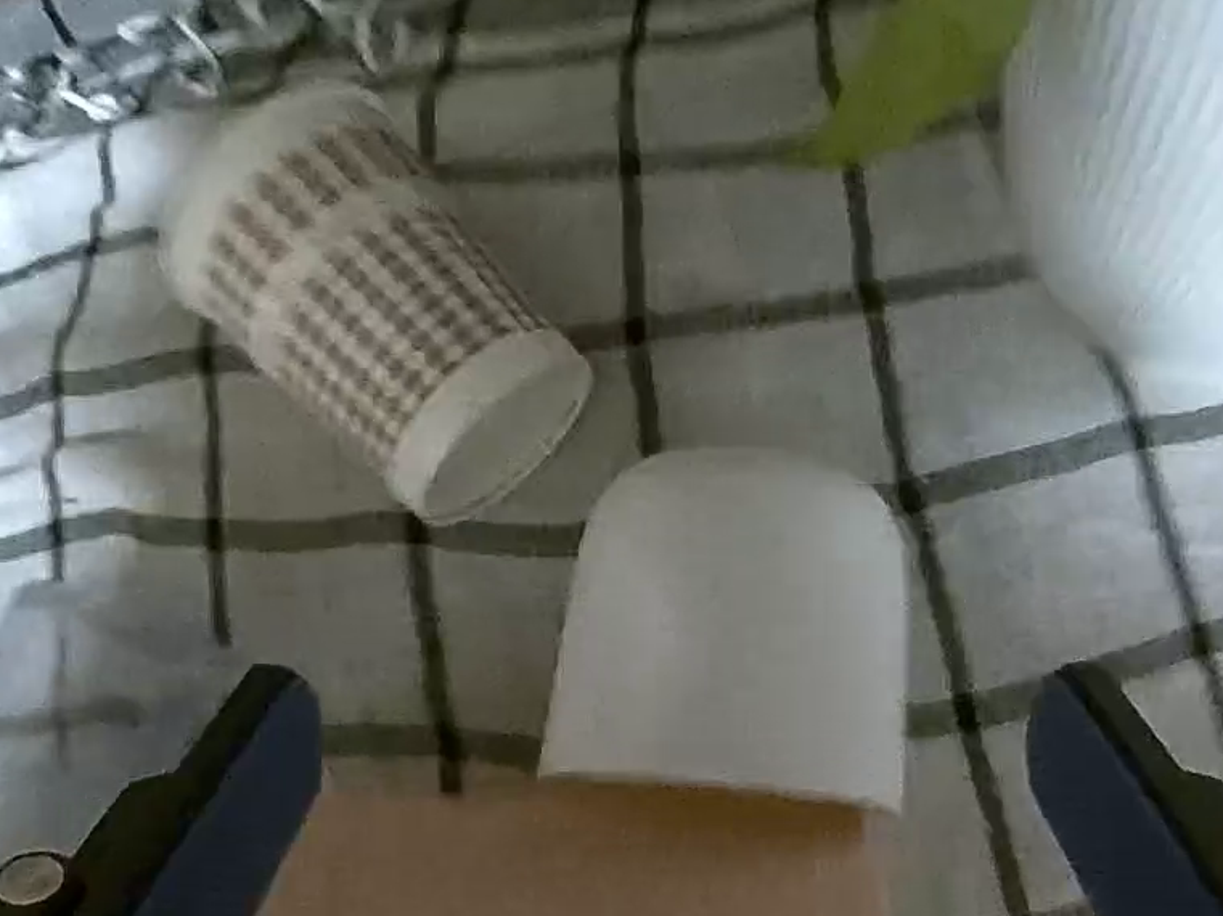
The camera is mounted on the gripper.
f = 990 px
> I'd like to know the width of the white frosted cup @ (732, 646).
That'd be about 62 millimeters.
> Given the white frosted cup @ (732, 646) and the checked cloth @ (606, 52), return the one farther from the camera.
The checked cloth, by depth.
